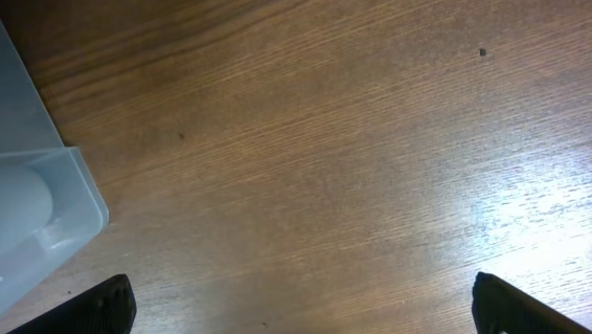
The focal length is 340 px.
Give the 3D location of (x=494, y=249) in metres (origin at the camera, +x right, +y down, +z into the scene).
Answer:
(0.153, 0.064, 0.259)

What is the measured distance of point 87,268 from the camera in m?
0.302

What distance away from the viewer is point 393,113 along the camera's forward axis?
24.4 cm

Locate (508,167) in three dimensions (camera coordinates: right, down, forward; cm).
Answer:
(15.4, 0.0, 24.4)

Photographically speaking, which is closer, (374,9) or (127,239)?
(374,9)

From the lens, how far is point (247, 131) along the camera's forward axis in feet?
0.846

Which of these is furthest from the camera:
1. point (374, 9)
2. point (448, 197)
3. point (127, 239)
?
point (127, 239)

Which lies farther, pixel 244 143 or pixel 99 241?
pixel 99 241

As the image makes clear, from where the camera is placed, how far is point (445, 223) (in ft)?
0.848

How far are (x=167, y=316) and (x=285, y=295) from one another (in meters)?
0.112

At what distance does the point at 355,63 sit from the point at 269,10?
0.070 metres

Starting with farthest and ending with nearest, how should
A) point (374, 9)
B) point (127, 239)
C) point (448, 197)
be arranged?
1. point (127, 239)
2. point (448, 197)
3. point (374, 9)

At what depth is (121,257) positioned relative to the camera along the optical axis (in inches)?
11.65

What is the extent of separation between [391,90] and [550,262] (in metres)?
0.181

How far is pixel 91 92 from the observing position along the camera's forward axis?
10.37 inches

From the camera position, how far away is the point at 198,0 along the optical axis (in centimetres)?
23.9

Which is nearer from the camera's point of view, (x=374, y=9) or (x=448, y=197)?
(x=374, y=9)

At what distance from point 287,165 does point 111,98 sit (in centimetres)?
14.6

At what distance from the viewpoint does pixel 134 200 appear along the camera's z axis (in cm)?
28.1

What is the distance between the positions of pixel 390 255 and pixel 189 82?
205 millimetres

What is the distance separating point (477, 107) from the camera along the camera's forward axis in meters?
0.237

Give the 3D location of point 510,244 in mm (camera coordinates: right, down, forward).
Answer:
(165, 59, 257)

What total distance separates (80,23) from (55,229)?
6.47 inches
